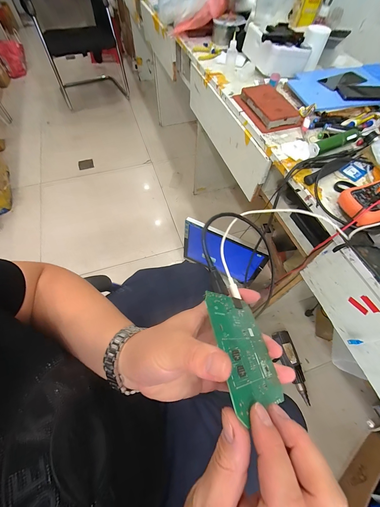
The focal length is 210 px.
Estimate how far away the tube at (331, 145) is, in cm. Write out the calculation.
Opposite edges: (309, 151), (360, 132)
Real size ~ 13.8 cm
Size in pixels = sqrt((360 - 309)**2 + (151 - 132)**2) = 54 px
Depth = focal length * real size / size in pixels = 210 * 13.8 / 54 = 53.7 cm
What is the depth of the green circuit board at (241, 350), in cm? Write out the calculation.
Opposite edges: (212, 292), (249, 428)
Real size ~ 13.1 cm
Size in pixels = sqrt((249 - 212)**2 + (428 - 292)**2) = 141 px
Depth = focal length * real size / size in pixels = 210 * 13.1 / 141 = 19.5 cm
